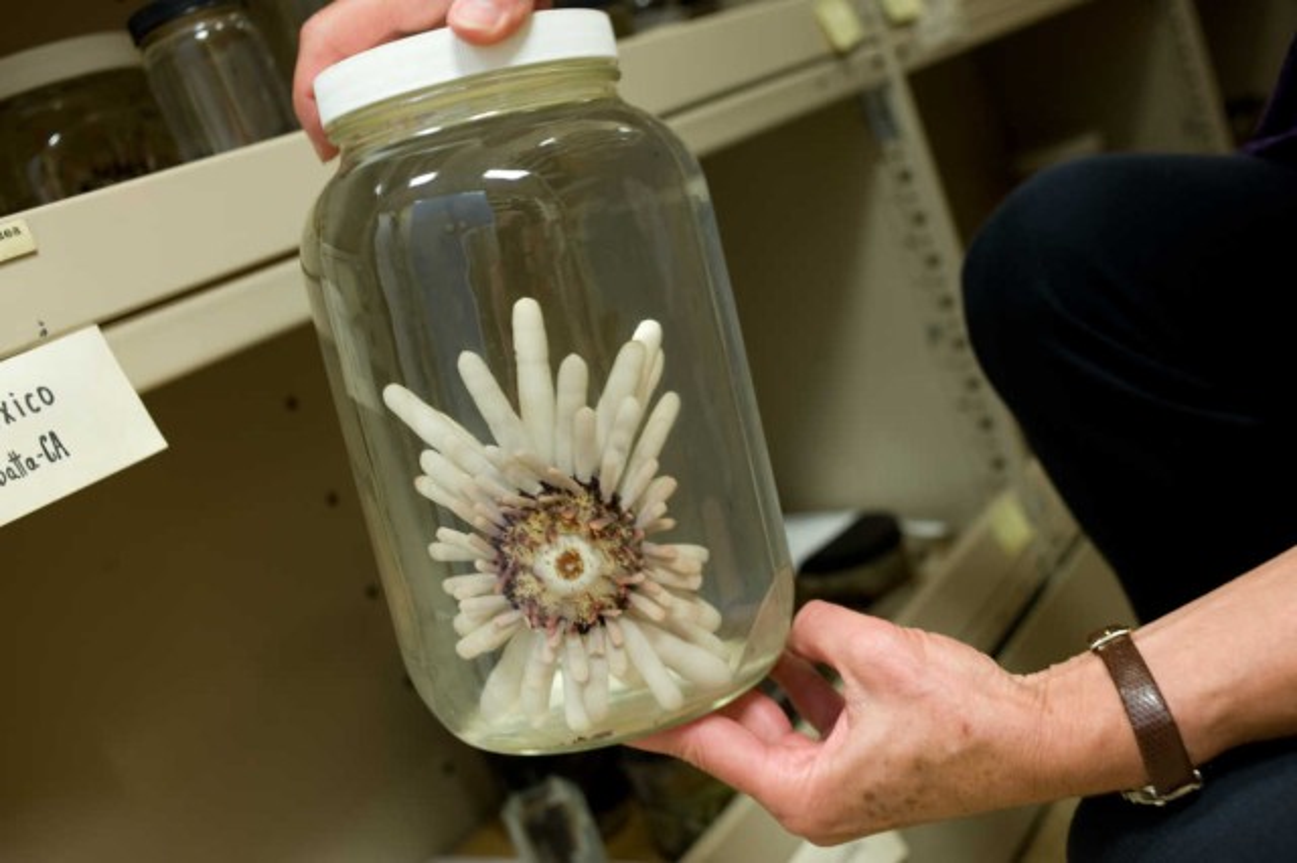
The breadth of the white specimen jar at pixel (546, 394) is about 5.8 inches.
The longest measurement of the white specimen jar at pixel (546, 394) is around 10.4 inches.
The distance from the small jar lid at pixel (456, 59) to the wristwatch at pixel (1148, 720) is 13.1 inches.
